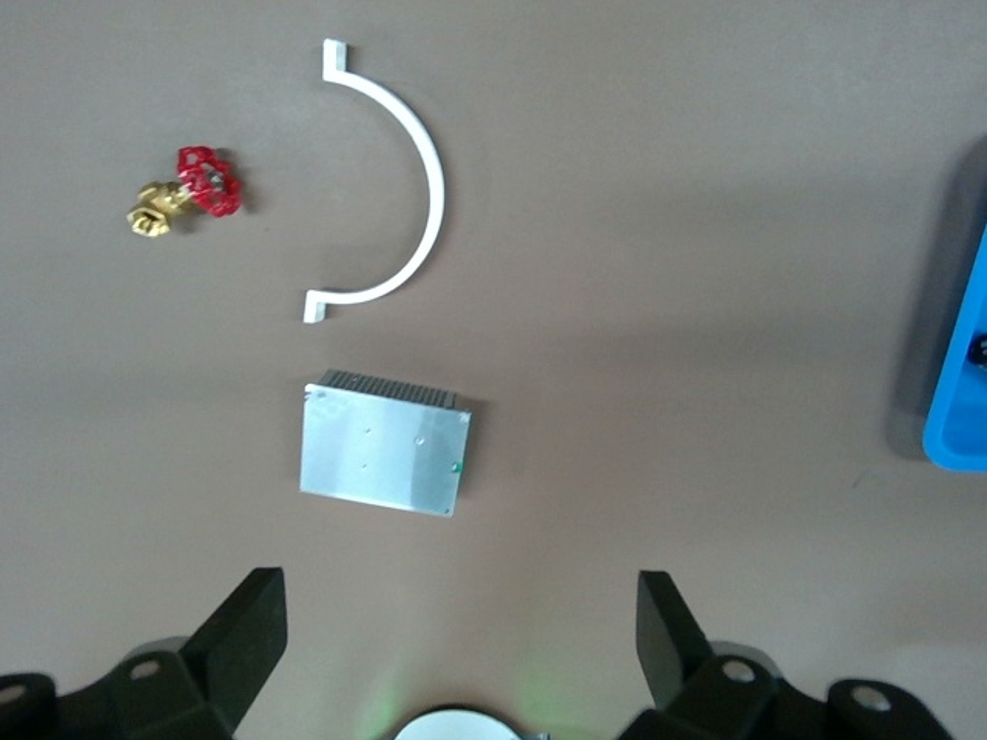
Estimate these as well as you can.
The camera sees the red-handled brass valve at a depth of 40.7 centimetres.
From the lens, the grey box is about 47.9 centimetres away.
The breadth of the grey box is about 12.9 centimetres.
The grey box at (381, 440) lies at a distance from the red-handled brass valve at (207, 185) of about 22.2 centimetres.
